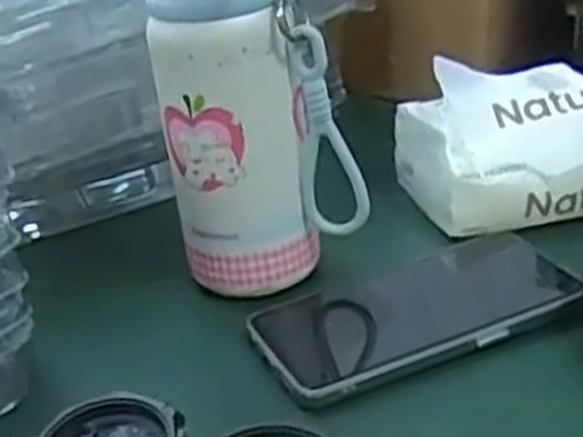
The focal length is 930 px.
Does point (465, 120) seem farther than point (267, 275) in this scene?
Yes

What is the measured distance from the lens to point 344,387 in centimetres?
41.9

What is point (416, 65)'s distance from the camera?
75.3 centimetres

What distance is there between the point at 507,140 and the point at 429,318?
0.114m

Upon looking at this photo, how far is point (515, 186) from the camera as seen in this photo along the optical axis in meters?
0.527

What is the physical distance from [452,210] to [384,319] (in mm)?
74

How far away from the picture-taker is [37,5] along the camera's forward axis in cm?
51.4

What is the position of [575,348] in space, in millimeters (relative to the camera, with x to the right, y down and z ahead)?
(137, 63, 455)

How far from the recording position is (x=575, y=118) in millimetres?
546

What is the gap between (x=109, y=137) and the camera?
1.816ft

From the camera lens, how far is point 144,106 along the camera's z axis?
556 mm

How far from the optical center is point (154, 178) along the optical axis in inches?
24.50

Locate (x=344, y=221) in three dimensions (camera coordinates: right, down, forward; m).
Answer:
(0.028, 0.001, 0.489)

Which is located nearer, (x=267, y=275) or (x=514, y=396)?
(x=514, y=396)

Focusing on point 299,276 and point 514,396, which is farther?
point 299,276

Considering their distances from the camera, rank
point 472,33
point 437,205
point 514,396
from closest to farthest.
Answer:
1. point 514,396
2. point 437,205
3. point 472,33

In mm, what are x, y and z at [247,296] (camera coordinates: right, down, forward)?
(-24, 42, 501)

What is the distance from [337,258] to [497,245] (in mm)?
91

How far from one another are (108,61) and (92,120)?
0.036m

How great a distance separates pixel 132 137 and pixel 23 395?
0.190 metres

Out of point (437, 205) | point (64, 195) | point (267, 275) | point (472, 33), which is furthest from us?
point (472, 33)

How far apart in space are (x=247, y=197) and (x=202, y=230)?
30 millimetres

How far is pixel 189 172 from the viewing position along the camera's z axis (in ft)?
1.548
